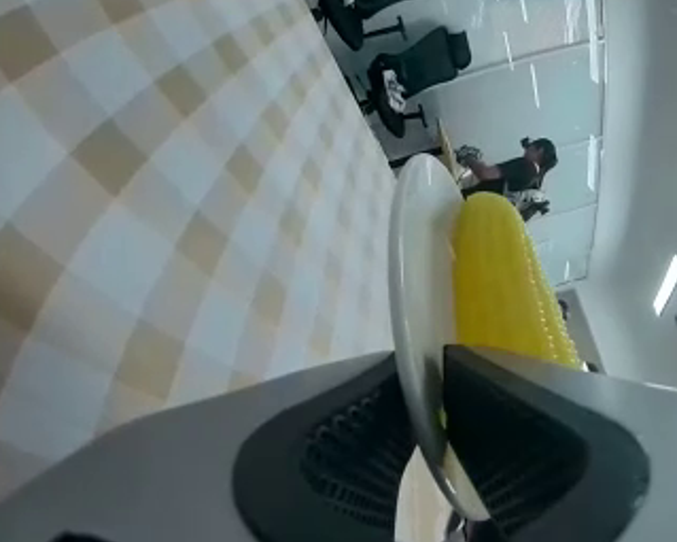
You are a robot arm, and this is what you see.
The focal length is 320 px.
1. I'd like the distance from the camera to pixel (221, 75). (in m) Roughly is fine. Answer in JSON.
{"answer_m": 0.2}
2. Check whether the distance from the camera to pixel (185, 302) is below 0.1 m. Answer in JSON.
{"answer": false}
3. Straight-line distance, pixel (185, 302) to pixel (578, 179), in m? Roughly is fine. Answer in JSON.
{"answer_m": 4.0}
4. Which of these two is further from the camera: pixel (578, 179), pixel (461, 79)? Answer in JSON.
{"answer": "pixel (578, 179)"}
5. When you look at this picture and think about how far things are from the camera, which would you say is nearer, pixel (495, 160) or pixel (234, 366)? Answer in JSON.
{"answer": "pixel (234, 366)"}
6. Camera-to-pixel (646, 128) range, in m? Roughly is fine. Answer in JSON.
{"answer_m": 2.2}
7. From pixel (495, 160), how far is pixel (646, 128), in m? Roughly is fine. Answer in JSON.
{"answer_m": 1.8}
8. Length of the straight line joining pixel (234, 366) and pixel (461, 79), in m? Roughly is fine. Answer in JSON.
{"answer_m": 2.8}
